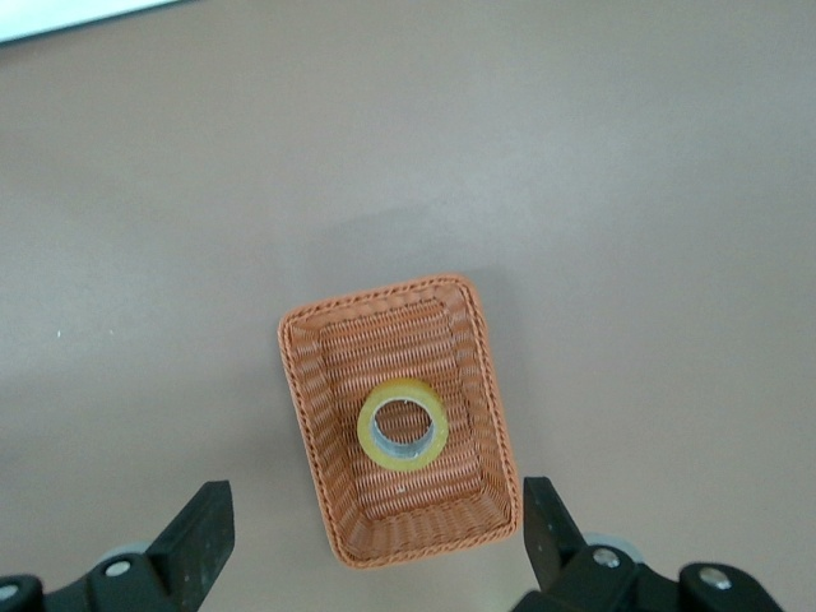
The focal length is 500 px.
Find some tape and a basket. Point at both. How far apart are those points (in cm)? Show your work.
Tape: pixel (395, 455), depth ≈ 63.2 cm
Basket: pixel (417, 328), depth ≈ 64.8 cm
Offset across the image ≈ 16.5 cm
Depth offset = 64.8 − 63.2 = 1.6 cm
Distance = √(offset across the image² + depth offset²) = √(16.5² + 1.6²) = 16.6 cm
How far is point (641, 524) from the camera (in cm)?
67.1
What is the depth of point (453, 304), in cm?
62.2
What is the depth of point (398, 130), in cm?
62.3
